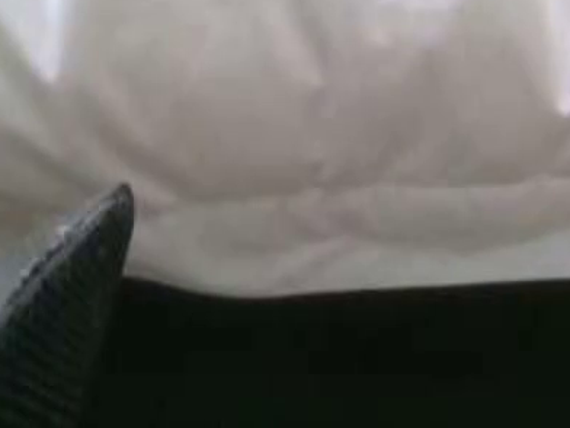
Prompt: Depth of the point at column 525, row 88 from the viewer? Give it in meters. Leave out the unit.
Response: 0.219

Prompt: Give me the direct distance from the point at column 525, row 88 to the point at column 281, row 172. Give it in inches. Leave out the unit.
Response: 3.3

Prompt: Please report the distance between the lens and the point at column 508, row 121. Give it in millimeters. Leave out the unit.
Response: 226

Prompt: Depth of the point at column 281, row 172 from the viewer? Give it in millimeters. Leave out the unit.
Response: 243

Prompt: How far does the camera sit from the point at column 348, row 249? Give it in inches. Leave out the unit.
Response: 10.2

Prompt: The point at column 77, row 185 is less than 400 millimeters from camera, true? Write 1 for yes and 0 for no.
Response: 1

